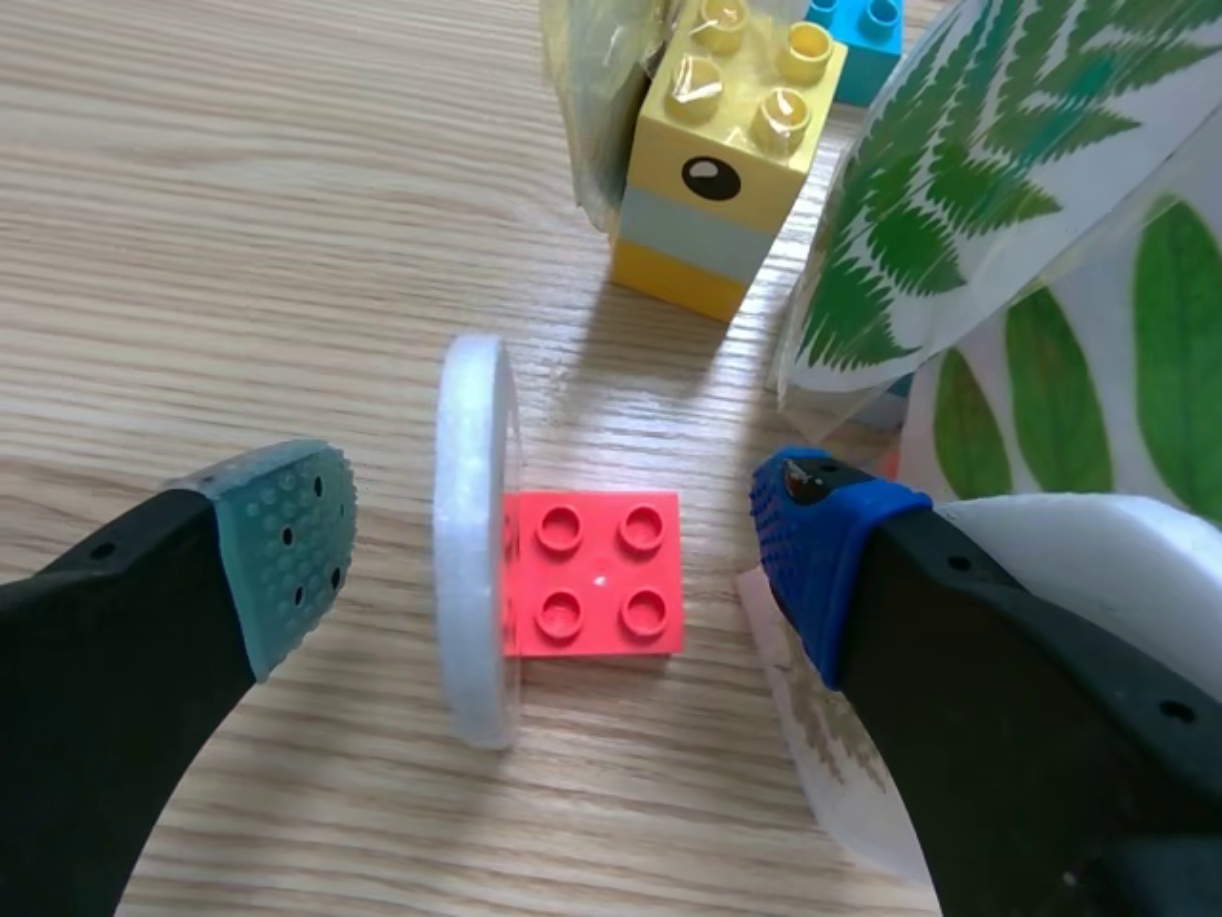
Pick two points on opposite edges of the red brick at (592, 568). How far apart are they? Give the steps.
Real span ≈ 3.4 cm
Edge pixels: (592, 491), (592, 656)
Span in pixels = 656 - 491 = 165 px
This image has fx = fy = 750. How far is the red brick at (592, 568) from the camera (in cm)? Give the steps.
Distance from the camera = focal length · real span / span in pixels = 750 · 3.4 / 165 = 15.5 cm
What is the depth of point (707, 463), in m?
0.178
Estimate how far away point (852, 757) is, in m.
0.142
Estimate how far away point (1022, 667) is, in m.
0.075
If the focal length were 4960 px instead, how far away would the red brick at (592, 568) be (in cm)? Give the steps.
Distance from the camera = focal length · real span / span in pixels = 4960 · 3.4 / 165 = 102.2 cm
